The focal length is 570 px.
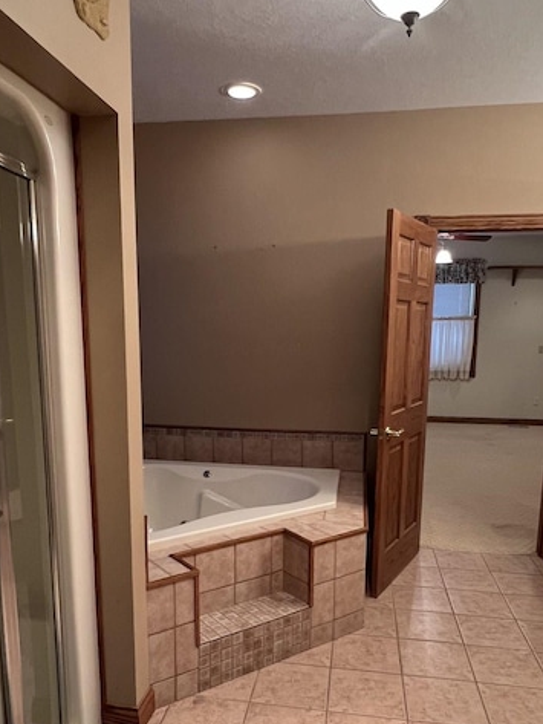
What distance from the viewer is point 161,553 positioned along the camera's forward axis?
2195mm

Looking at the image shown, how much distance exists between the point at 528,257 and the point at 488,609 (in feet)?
20.0

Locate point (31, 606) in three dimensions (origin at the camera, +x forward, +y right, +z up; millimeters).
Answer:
(1630, -729, -748)

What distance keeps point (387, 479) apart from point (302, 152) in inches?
76.0

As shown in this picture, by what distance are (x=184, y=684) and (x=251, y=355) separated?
198 cm

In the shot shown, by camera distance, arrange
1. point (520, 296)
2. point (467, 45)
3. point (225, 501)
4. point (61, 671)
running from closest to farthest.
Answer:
point (61, 671) → point (467, 45) → point (225, 501) → point (520, 296)

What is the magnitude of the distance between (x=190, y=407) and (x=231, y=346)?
47 centimetres

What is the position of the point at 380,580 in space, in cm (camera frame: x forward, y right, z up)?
(284, 57, -115)

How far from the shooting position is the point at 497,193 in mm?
3324

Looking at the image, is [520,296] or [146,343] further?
[520,296]

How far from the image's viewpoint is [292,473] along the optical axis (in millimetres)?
3291

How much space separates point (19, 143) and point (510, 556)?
3.31 metres

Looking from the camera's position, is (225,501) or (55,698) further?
(225,501)

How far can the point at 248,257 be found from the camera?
3510mm

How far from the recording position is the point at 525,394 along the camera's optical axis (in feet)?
25.8

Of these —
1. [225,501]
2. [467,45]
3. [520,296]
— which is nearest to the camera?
[467,45]

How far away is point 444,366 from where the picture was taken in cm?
799

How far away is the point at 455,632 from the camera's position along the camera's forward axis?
2.51m

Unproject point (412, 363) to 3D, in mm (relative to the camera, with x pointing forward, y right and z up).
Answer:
(3132, 769, -30)

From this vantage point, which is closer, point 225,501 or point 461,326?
point 225,501

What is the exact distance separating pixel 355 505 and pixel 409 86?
2.12 meters

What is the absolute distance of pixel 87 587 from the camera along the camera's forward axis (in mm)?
1735

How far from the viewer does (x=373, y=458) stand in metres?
3.39
